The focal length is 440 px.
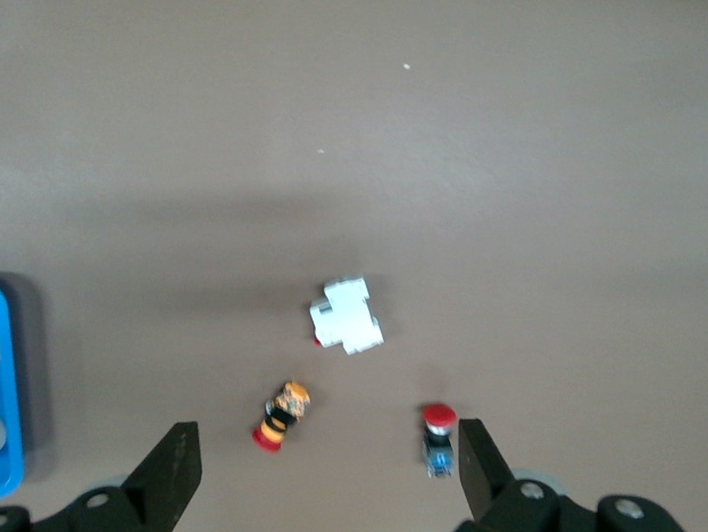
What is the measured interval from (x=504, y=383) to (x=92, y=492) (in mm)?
500

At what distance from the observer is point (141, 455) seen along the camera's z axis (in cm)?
54.0

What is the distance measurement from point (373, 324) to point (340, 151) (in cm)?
19.2

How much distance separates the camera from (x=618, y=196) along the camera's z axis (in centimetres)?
49.3

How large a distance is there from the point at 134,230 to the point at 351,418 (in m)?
0.34

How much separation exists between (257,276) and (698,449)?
595mm

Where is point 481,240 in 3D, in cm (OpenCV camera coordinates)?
(14.5, -2.9, 50.0)

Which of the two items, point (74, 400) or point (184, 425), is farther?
point (74, 400)

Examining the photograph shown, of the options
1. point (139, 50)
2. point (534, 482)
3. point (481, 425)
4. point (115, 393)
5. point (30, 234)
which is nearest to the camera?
point (534, 482)

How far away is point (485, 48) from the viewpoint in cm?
46.3

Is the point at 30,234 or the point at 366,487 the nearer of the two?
the point at 30,234

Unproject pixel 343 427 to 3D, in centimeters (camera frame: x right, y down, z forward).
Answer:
(-1.3, 19.9, 53.8)

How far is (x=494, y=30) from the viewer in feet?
1.51

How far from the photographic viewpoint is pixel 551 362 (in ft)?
1.73

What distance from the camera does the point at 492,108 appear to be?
0.47 meters

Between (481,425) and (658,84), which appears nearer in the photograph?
(481,425)

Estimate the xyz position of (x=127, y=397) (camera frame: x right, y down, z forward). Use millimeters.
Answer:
(-271, 157, 526)

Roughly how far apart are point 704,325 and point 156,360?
0.66 metres

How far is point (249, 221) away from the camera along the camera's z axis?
0.49 metres

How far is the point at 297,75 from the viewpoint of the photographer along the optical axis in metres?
0.47

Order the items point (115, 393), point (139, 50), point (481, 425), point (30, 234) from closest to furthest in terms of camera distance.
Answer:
point (481, 425) → point (139, 50) → point (30, 234) → point (115, 393)

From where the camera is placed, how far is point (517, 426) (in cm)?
54.2

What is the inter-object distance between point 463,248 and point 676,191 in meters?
0.25
